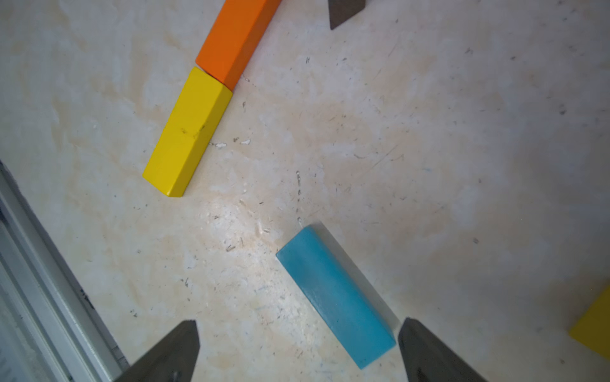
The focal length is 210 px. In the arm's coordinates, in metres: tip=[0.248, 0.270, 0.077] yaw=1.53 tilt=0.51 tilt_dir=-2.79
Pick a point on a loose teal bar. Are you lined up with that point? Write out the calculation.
Loose teal bar: at (334, 294)
Where the gripper would land: (317, 285)
Gap right in the picture ~ 0.012 m
Gap up in the picture ~ -0.005 m
Picture right, in the arm's axes = (cos(yaw), sin(yaw)) = (cos(1.53), sin(1.53)) = (0.041, 0.999)
Picture up, in the arm's axes = (-sin(yaw), cos(yaw)) = (-0.999, 0.041)
Move = gap right * picture right + gap up * picture up = 0.012 * (0.041, 0.999) + (-0.005) * (-0.999, 0.041) = (0.005, 0.012) m
New position = tip + move = (0.248, 0.270) + (0.005, 0.012) = (0.253, 0.282) m
Length of the move = sqrt(0.005**2 + 0.012**2) = 0.013 m
Lined up (within 0.02 m)? 0.013 < 0.02, so yes
